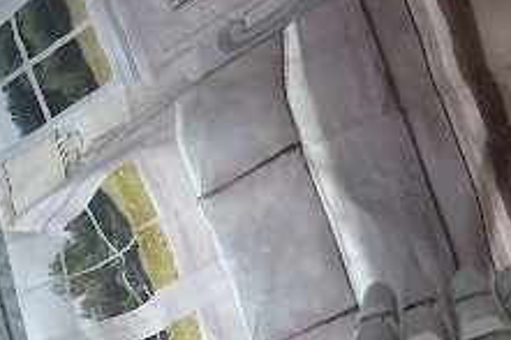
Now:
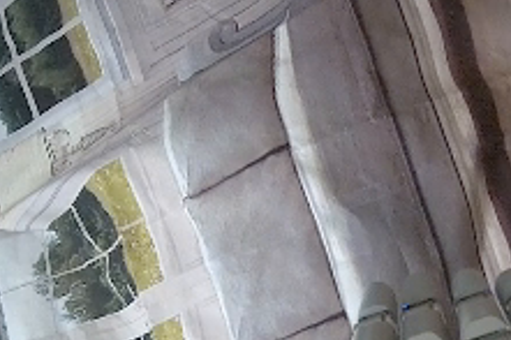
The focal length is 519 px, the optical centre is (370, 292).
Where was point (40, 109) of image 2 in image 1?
[52, 112]
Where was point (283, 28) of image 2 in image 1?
[291, 28]
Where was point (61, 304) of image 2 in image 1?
[77, 303]
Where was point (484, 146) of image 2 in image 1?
[492, 140]
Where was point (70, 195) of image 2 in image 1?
[85, 196]
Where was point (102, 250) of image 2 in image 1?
[118, 250]
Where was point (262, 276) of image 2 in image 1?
[276, 272]
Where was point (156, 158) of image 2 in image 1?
[169, 158]
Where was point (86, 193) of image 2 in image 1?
[101, 194]
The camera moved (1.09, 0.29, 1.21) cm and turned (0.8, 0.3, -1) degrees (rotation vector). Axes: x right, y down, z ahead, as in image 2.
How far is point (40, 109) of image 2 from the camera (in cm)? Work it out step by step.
In image 1: (52, 112)
Lens distortion: small, but non-square pixels can throw off triangulation
Depth ≈ 75.1 cm
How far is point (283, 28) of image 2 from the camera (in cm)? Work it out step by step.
In image 1: (291, 28)
Lens distortion: small, but non-square pixels can throw off triangulation
Depth ≈ 60.3 cm
